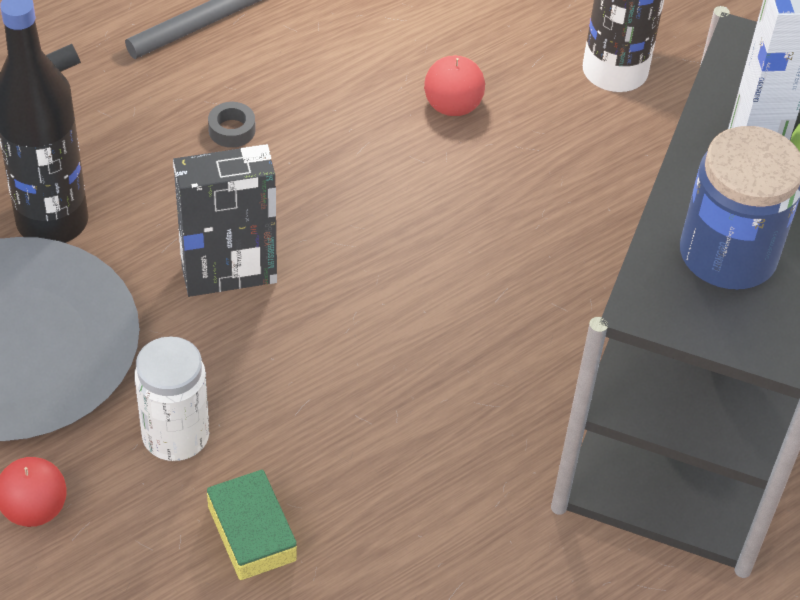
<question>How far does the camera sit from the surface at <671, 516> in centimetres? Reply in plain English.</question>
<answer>168 centimetres, roughly.</answer>
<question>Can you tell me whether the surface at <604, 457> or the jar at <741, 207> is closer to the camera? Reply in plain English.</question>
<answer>The closer one is the jar at <741, 207>.</answer>
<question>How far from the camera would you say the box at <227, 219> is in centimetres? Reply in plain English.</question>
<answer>Roughly 175 centimetres.</answer>
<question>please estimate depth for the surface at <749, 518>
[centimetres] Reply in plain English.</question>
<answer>Somewhere near 168 centimetres.</answer>
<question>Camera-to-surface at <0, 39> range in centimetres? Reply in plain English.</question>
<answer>205 centimetres.</answer>
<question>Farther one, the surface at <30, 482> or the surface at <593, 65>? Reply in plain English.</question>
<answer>Probably the surface at <593, 65>.</answer>
